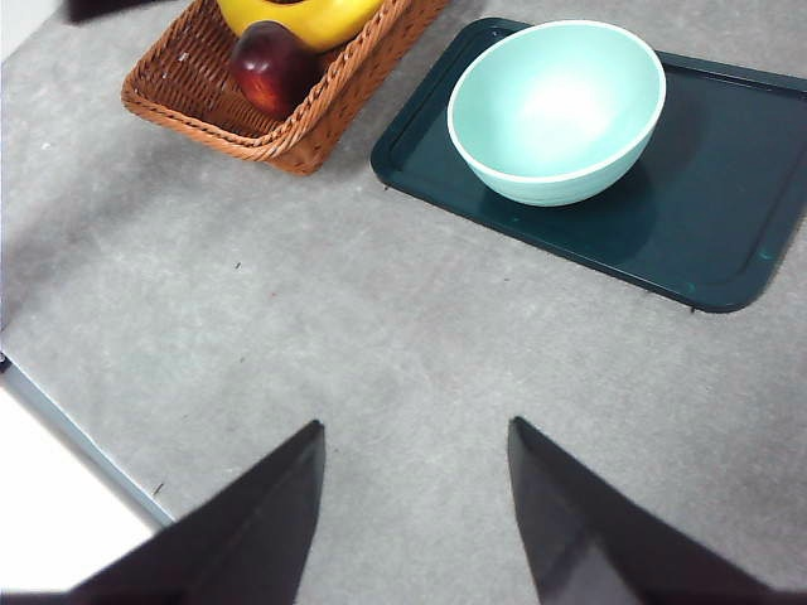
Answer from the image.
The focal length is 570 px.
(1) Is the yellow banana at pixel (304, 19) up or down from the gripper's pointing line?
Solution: Up.
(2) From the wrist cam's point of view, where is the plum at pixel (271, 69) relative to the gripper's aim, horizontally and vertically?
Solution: Left: 10.1 centimeters, up: 7.9 centimeters.
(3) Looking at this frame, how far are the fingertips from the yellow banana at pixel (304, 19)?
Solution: ~41.5 centimeters.
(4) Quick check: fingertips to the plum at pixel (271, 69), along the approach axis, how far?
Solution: ~33.4 centimeters.
